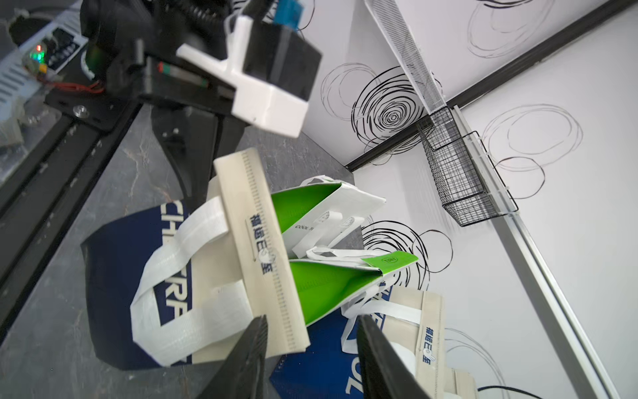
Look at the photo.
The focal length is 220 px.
Left or right of the claw is the blue bag seen at 120,276?
(A) right
(B) left
-> B
How far away along the pointing direction is the blue bag seen at 120,276 from the gripper fingertips?
(A) 0.041 metres
(B) 0.022 metres
(C) 0.141 metres
(D) 0.076 metres
-> D
